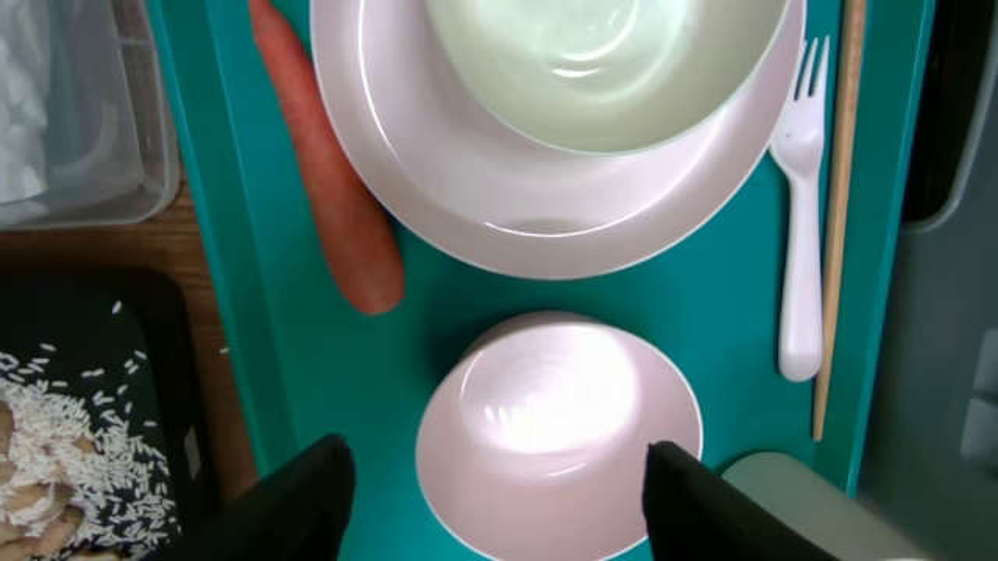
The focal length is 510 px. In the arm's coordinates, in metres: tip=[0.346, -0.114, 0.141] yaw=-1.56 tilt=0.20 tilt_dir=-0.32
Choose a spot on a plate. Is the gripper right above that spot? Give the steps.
Plate: at (541, 212)
Spot straight below the gripper: (477, 272)
Offset right in the picture ≈ 0.028 m
Offset up in the picture ≈ 0.029 m
Picture right, in the arm's axes = (cos(yaw), sin(yaw)) = (cos(-1.56), sin(-1.56)) = (0.011, -1.000)
Picture up, in the arm's axes = (-sin(yaw), cos(yaw)) = (1.000, 0.011)
Move = offset right * picture right + offset up * picture up = 0.028 * (0.011, -1.000) + 0.029 * (1.000, 0.011) = (0.029, -0.028) m
New position = tip + move = (0.346, -0.114) + (0.029, -0.028) = (0.375, -0.142) m
Distance to move = sqrt(0.029^2 + (-0.028)^2) = 0.040 m
Lined up (within 0.02 m)? 0.040 >= 0.02, so no
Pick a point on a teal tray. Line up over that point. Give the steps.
Teal tray: at (340, 371)
Spot straight below the gripper: (477, 272)
Offset right in the picture ≈ -0.066 m
Offset up in the picture ≈ -0.049 m
Picture right, in the arm's axes = (cos(yaw), sin(yaw)) = (cos(-1.56), sin(-1.56)) = (0.011, -1.000)
Picture up, in the arm's axes = (-sin(yaw), cos(yaw)) = (1.000, 0.011)
Move = offset right * picture right + offset up * picture up = -0.066 * (0.011, -1.000) + (-0.049) * (1.000, 0.011) = (-0.050, 0.065) m
New position = tip + move = (0.346, -0.114) + (-0.050, 0.065) = (0.296, -0.049) m
Distance to move = sqrt((-0.050)^2 + 0.065^2) = 0.082 m
Lined up already (within 0.02 m)? 0.082 >= 0.02, so no
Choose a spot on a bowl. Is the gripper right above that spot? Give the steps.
Bowl: at (601, 75)
Spot straight below the gripper: (477, 272)
Offset right in the picture ≈ 0.051 m
Offset up in the picture ≈ 0.085 m
Picture right, in the arm's axes = (cos(yaw), sin(yaw)) = (cos(-1.56), sin(-1.56)) = (0.011, -1.000)
Picture up, in the arm's axes = (-sin(yaw), cos(yaw)) = (1.000, 0.011)
Move = offset right * picture right + offset up * picture up = 0.051 * (0.011, -1.000) + 0.085 * (1.000, 0.011) = (0.086, -0.050) m
New position = tip + move = (0.346, -0.114) + (0.086, -0.050) = (0.432, -0.164) m
Distance to move = sqrt(0.086^2 + (-0.050)^2) = 0.099 m
Lined up (within 0.02 m)? 0.099 >= 0.02, so no
